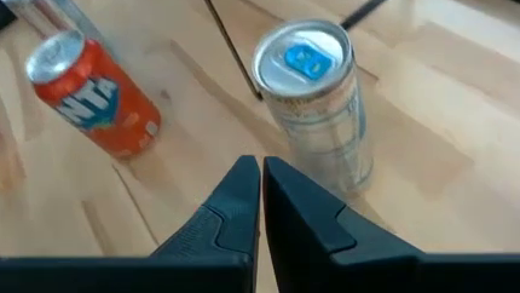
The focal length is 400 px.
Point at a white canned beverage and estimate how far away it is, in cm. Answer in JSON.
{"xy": [302, 68], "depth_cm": 19.6}
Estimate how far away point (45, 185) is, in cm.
40.8
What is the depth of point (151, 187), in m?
0.358
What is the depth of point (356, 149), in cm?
23.6
